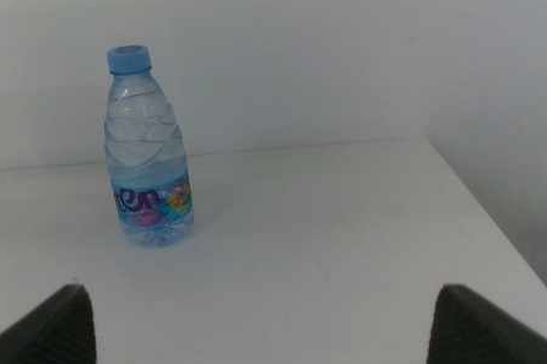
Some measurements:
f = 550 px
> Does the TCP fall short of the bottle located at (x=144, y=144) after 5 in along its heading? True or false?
True.
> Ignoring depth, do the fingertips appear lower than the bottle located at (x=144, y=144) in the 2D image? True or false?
True.
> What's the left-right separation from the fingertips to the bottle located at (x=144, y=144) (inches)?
Left by 3.1 in.
